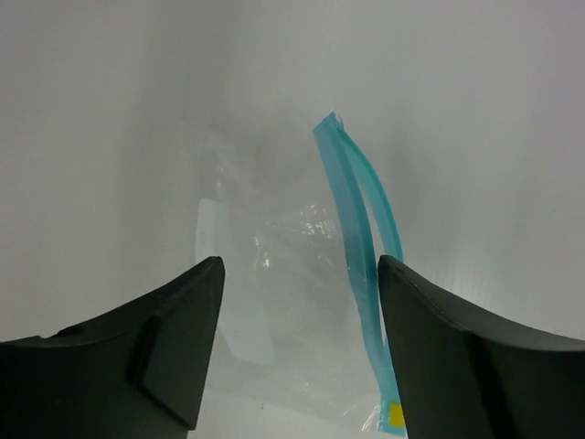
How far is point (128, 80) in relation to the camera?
328 mm

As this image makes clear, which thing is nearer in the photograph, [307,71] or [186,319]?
[186,319]

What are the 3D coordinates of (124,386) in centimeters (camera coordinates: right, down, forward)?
(-3.4, 3.3, 6.9)

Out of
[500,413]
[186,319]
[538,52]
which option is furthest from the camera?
[538,52]

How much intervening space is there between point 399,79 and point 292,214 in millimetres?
149

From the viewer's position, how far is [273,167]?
1.026 feet

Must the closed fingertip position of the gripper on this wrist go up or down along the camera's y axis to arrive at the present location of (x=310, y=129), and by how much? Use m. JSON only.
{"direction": "up", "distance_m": 0.098}

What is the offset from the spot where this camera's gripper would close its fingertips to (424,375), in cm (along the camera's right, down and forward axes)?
(3.3, 2.2, -5.4)

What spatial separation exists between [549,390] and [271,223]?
10.54 inches

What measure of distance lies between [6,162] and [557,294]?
50.4 centimetres

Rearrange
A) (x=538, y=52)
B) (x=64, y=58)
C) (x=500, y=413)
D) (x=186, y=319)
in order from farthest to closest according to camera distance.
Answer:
(x=64, y=58) → (x=538, y=52) → (x=186, y=319) → (x=500, y=413)

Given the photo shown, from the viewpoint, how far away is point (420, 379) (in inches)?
3.90

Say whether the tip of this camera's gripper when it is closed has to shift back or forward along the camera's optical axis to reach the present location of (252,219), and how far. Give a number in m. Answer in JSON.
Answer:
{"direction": "forward", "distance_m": 0.163}

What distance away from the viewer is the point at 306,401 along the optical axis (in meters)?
0.30

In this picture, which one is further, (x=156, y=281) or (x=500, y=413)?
(x=156, y=281)

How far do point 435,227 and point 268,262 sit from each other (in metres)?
0.14

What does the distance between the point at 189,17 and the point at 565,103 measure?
1.103 feet

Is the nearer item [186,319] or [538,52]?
[186,319]

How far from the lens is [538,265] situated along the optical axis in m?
0.29

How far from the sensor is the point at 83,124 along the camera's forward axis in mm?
330

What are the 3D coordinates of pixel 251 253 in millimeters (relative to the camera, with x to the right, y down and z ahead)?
(-39, 29, 311)

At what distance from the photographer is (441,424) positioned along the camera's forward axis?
3.31 inches

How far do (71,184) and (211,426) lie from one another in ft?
0.83

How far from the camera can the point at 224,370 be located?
30.9 cm

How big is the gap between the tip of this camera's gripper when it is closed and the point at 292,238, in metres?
0.16

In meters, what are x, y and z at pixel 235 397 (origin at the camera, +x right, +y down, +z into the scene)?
(-0.054, 0.154, 0.308)

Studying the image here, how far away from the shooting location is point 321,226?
30.7cm
